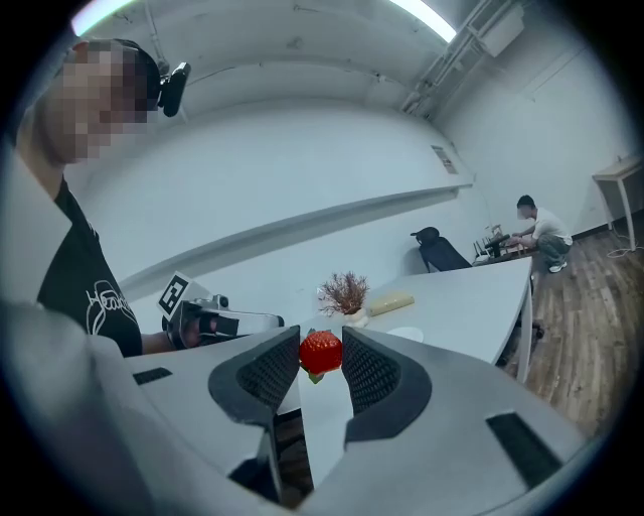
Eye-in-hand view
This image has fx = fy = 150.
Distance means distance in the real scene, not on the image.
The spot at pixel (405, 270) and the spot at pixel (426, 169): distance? Around 1.313 metres, point to point.
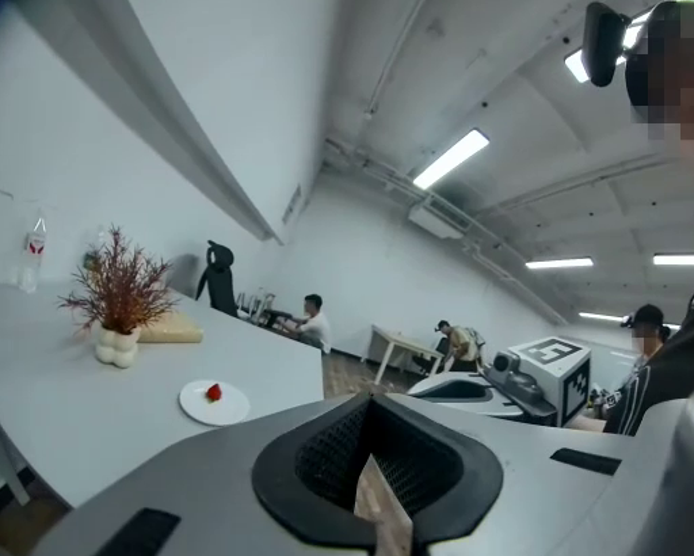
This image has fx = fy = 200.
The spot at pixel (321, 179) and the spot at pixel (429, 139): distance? Around 1.951 metres, point to point.
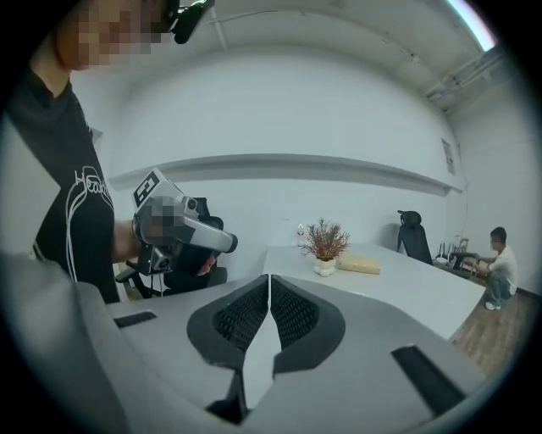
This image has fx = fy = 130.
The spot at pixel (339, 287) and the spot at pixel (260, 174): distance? Around 0.948 metres, point to point.
